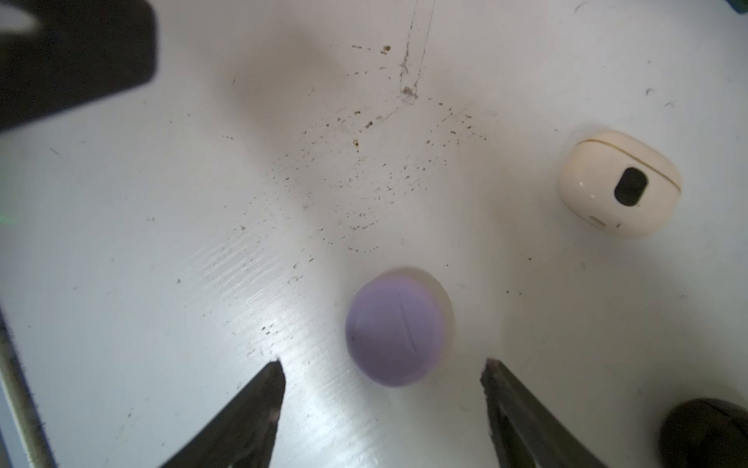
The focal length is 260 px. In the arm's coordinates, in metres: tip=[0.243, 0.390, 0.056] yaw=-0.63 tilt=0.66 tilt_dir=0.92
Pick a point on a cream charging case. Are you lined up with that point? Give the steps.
Cream charging case: at (619, 182)
Spot straight below the gripper: (379, 345)
Gap right in the image ≈ 0.118 m
Gap up in the image ≈ 0.075 m
Image right, in the arm's axes = (cos(yaw), sin(yaw)) = (cos(-0.63), sin(-0.63)) = (0.808, -0.589)
Image up, in the arm's axes = (-sin(yaw), cos(yaw)) = (0.589, 0.808)
Move = gap right × image right + gap up × image up = 0.118 × (0.808, -0.589) + 0.075 × (0.589, 0.808) = (0.140, -0.009) m
Goal = tip + move = (0.243, 0.390) + (0.140, -0.009) = (0.383, 0.381) m
Length of the move = √(0.140² + (-0.009)²) = 0.140 m
Lined up (within 0.02 m)? 0.140 ≥ 0.02, so no
